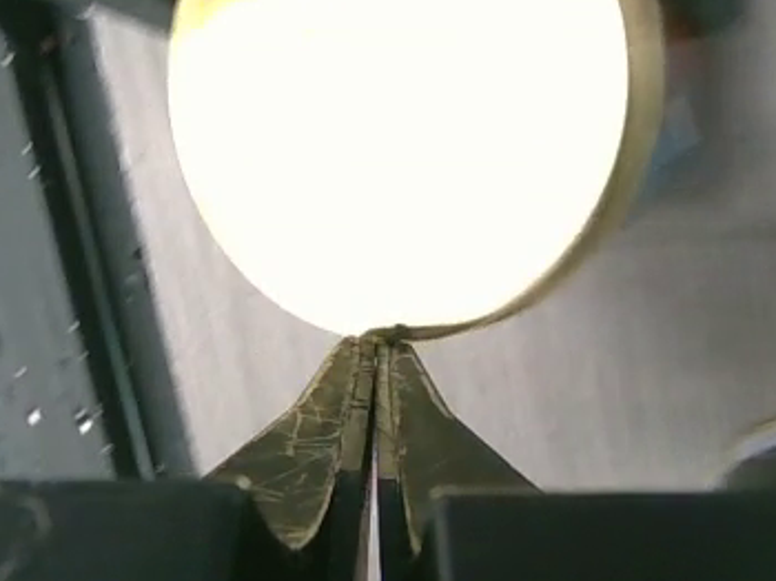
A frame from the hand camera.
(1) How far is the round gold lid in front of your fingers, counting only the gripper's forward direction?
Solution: Roughly 0.023 metres.
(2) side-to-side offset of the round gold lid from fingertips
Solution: 0.006 metres right.
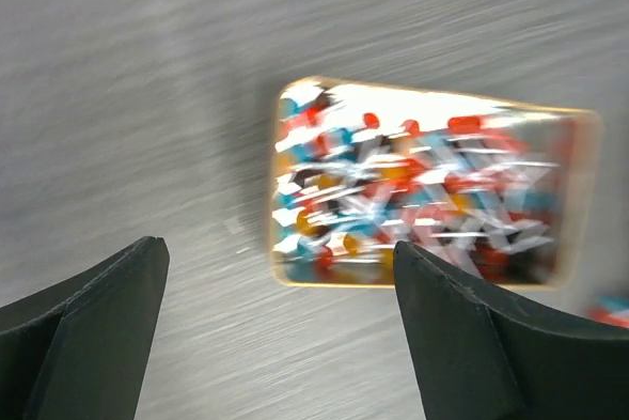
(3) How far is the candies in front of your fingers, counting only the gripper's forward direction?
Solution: Roughly 0.102 metres.
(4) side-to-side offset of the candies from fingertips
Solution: 0.090 metres right.
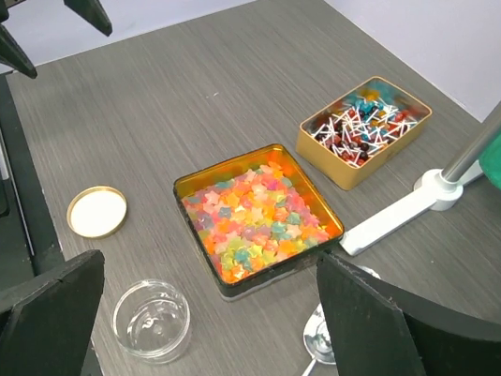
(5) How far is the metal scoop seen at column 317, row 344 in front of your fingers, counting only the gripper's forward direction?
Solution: Roughly 0.070 metres.
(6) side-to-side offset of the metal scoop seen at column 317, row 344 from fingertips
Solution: 0.116 metres right.
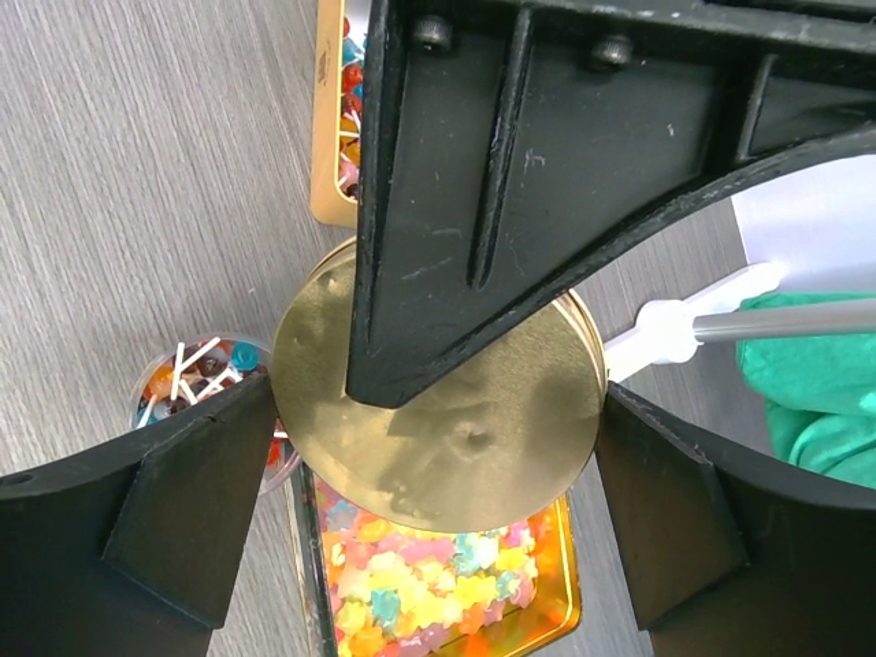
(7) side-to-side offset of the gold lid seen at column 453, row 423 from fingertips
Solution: 0.006 metres right.
